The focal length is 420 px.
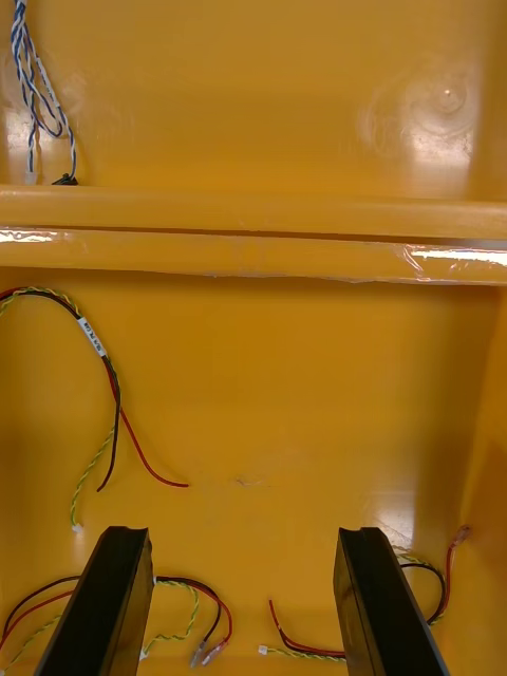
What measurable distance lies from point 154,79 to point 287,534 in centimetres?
27.5

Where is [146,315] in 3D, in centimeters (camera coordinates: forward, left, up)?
(23.4, 5.5, 1.3)

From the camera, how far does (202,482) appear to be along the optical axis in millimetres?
258

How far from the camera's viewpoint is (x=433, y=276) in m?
0.172

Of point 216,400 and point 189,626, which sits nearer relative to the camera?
point 216,400

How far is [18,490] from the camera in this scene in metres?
0.254

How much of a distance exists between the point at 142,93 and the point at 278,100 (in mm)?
69

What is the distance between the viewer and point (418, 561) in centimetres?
27.9

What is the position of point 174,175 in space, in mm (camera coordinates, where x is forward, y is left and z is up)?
(219, 37, 85)

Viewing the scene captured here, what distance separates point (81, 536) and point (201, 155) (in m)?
0.240

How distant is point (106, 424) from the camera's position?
0.247 metres

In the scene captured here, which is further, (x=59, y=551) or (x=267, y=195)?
(x=59, y=551)

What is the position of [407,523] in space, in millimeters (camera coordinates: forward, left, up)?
(272, -107, -122)

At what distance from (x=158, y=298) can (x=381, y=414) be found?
0.150m

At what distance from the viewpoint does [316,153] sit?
219 millimetres

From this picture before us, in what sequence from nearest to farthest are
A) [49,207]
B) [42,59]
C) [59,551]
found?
1. [49,207]
2. [42,59]
3. [59,551]

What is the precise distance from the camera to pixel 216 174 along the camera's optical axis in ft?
0.720

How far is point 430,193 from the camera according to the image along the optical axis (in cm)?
22.7

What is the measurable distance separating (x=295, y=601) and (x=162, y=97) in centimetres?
31.9

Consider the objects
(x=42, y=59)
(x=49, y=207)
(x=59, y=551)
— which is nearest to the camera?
(x=49, y=207)

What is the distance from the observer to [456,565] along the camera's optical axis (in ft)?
0.913

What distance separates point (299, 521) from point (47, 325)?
0.195 meters

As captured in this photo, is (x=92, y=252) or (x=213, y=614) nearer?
(x=92, y=252)
